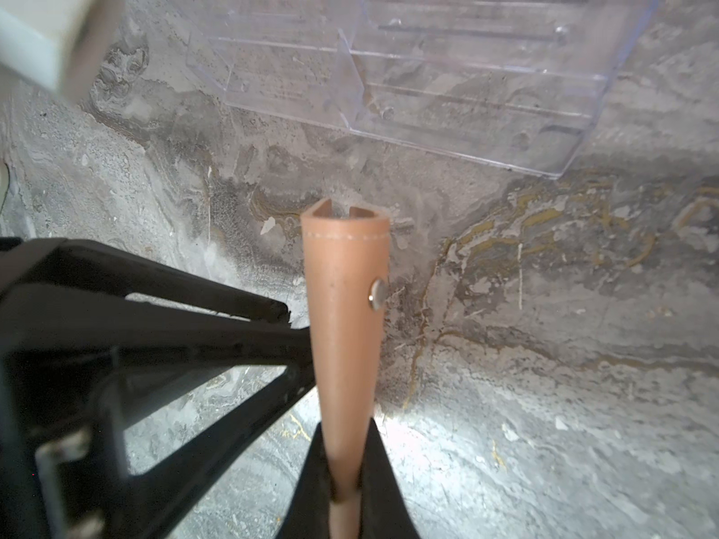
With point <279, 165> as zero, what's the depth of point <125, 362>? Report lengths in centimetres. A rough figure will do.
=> -12 cm.
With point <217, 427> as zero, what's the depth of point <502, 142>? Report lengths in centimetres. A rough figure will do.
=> 5 cm.
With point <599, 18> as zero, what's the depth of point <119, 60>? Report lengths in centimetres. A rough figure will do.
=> 11 cm.
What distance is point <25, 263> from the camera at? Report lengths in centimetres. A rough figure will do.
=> 7 cm.
